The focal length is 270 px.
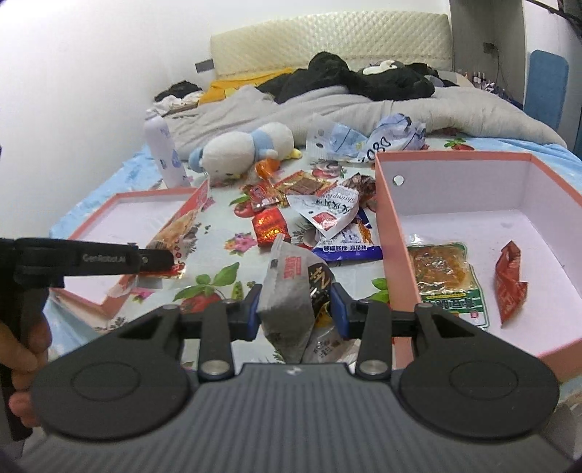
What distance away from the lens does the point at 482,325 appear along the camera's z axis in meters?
0.239

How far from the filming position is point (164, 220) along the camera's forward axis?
54.9cm

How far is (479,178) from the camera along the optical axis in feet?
1.223

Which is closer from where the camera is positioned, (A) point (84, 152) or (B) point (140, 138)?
(A) point (84, 152)

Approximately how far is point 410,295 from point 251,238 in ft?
1.045

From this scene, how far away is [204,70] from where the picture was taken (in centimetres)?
191.3

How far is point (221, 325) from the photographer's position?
7.7cm

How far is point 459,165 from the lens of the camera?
1.212 feet

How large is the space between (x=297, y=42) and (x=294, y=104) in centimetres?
126.1

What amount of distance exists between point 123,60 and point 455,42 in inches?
95.53

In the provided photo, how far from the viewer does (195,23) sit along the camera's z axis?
1.648 m

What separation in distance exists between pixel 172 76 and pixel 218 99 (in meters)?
0.799

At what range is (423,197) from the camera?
1.351 feet

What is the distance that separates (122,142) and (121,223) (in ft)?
4.336

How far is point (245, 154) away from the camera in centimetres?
59.4

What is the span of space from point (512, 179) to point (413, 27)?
177.1cm

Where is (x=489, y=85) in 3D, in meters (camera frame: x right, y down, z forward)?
(1.481, -1.064, 1.462)

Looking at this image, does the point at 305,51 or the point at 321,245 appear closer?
the point at 321,245

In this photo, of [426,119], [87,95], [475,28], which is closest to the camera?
[426,119]

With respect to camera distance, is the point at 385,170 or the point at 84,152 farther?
the point at 84,152

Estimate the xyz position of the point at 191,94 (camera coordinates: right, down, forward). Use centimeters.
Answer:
(-81.5, -101.6, 182.6)

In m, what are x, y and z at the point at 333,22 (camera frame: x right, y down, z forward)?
(0.268, -1.451, 1.528)

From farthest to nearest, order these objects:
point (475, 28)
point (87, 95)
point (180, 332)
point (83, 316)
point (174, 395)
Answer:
1. point (475, 28)
2. point (87, 95)
3. point (83, 316)
4. point (180, 332)
5. point (174, 395)
